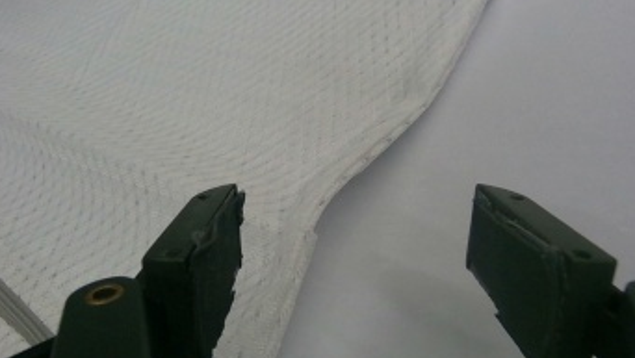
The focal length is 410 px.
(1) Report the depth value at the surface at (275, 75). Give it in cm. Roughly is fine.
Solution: 20
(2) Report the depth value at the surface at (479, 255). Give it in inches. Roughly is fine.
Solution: 4
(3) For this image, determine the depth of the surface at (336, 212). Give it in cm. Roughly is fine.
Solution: 16
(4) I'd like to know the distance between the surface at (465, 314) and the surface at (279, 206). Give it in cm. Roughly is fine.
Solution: 8
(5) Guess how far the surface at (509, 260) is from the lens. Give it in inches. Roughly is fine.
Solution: 3
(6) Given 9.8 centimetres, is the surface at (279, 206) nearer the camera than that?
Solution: no
